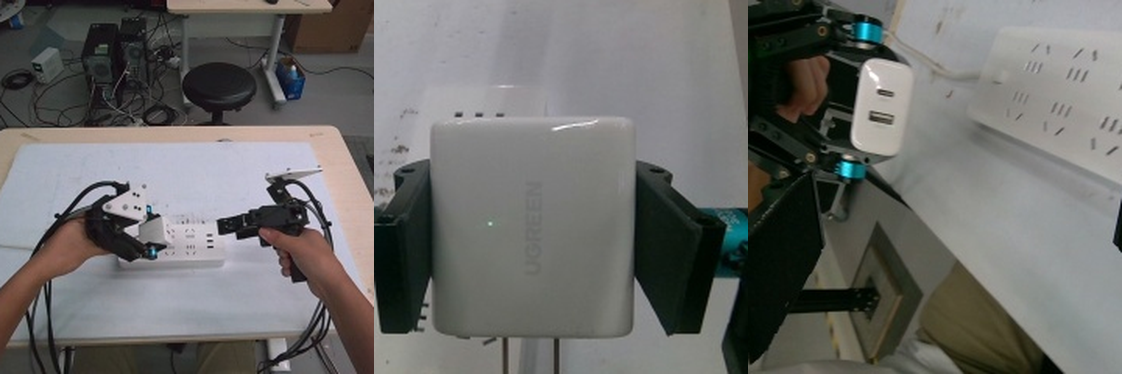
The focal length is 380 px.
distance from the white charger @ <530, 226> to the spot at <638, 62>?
Options: 11.6 centimeters | 25.1 centimeters | 54.0 centimeters
=> 25.1 centimeters
How far off is the spot at <600, 215> from the spot at <432, 98>?
Options: 24.3 centimeters | 78.4 centimeters | 53.0 centimeters | 35.9 centimeters
=> 24.3 centimeters
Between the spot at <654, 72> and the white charger @ <530, 226>, which is nearer the lens?
Options: the spot at <654, 72> | the white charger @ <530, 226>
=> the white charger @ <530, 226>
Work out how far the spot at <731, 150> is from the camera's viewpoint.
Options: 26.7 centimeters | 12.4 centimeters | 5.8 centimeters | 2.7 centimeters
=> 26.7 centimeters
Find the depth of the spot at <432, 98>.
Options: 4.5 centimeters | 15.5 centimeters | 8.4 centimeters | 28.5 centimeters
=> 28.5 centimeters
